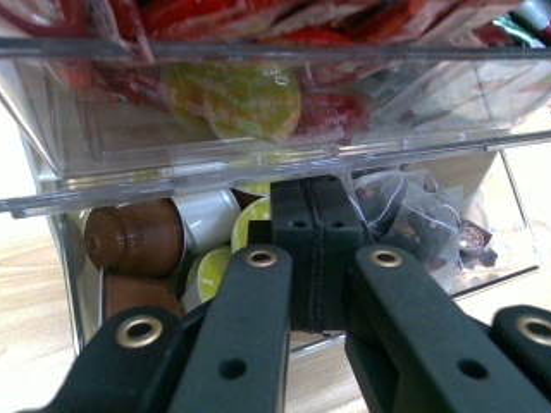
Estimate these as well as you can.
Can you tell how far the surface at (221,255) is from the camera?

187 mm

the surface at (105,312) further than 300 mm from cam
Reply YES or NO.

NO

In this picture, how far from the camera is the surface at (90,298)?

154 mm

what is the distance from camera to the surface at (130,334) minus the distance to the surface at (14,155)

-240 mm

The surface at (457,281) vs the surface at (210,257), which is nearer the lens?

the surface at (210,257)

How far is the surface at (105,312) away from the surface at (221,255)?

58 mm

